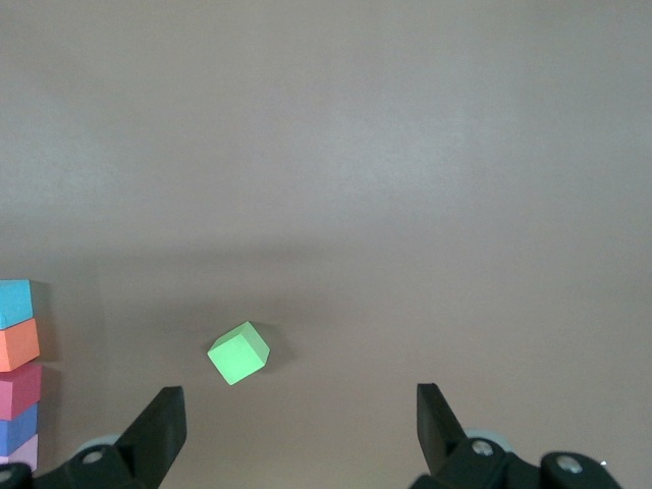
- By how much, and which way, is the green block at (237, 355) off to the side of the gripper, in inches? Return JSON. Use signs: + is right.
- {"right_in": -4.5}
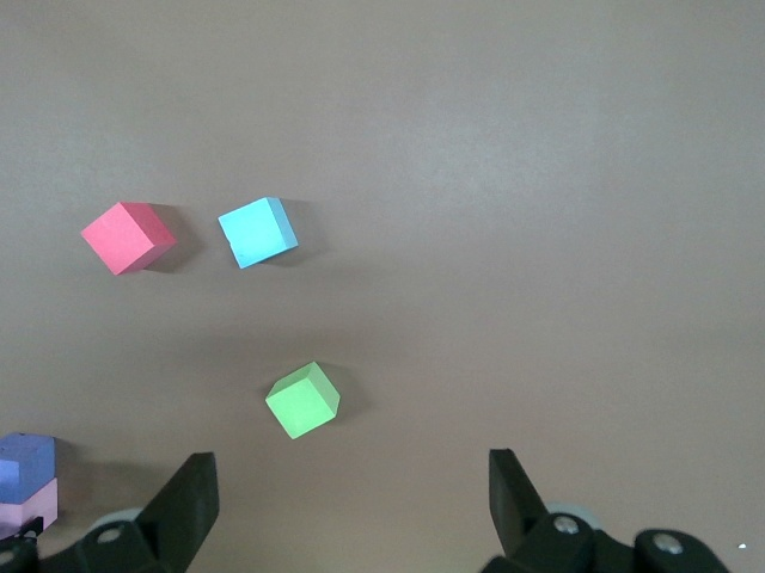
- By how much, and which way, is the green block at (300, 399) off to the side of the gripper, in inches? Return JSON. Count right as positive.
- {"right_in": -3.3}
